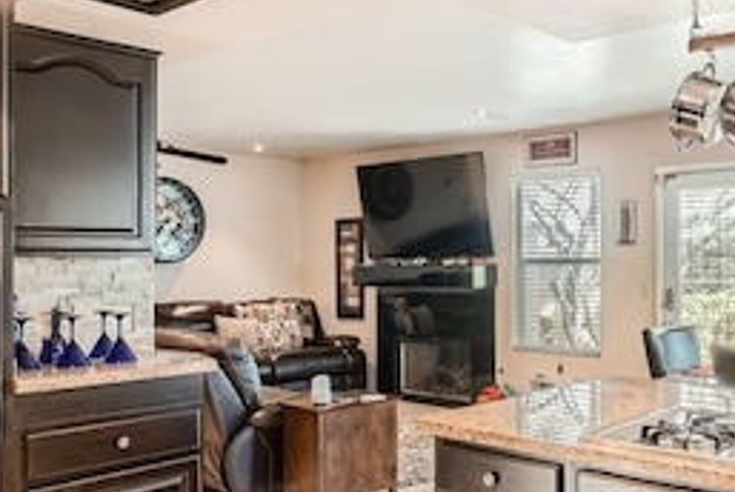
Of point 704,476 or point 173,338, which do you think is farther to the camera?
point 173,338

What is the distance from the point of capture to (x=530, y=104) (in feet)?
19.6

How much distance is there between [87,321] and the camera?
3.46m

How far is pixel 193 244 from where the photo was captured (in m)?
8.64

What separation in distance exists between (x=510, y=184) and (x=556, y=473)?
5.52 meters

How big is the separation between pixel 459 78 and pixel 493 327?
3.04 m

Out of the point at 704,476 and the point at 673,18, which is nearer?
the point at 704,476

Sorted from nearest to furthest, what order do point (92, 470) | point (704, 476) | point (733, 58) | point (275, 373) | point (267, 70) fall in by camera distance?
point (704, 476), point (92, 470), point (733, 58), point (267, 70), point (275, 373)

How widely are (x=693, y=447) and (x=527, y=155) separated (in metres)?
5.58

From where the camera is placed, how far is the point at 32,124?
308 cm

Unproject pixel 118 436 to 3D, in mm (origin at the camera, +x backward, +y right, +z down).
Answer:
(-2979, -822, 655)

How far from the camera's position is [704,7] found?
2.79 m

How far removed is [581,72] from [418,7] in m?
1.60

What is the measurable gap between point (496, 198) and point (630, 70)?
2.85 meters

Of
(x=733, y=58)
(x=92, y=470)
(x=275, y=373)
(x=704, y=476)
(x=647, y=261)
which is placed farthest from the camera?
(x=275, y=373)

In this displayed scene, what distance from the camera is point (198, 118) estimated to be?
7.01 metres

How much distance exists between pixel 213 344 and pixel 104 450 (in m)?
2.71

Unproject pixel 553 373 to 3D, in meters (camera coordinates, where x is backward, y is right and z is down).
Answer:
(-7.05, 1.68, 1.13)

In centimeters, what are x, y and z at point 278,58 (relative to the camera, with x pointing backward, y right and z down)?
(-486, -47, -107)

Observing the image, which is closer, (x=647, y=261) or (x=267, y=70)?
(x=267, y=70)

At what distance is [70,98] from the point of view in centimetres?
318

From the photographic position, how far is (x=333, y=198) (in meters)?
9.20

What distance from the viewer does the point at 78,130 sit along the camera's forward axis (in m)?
3.20
